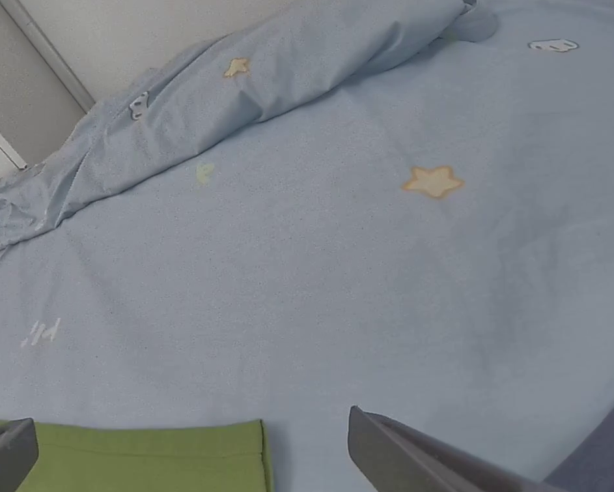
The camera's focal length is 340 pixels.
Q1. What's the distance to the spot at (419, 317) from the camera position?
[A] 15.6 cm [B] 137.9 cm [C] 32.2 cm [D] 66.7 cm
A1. A

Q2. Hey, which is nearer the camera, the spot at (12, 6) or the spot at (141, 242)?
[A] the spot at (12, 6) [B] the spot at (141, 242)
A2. B

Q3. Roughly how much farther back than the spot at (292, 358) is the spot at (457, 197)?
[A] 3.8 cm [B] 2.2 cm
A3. A

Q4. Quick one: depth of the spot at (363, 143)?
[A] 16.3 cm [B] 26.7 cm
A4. B

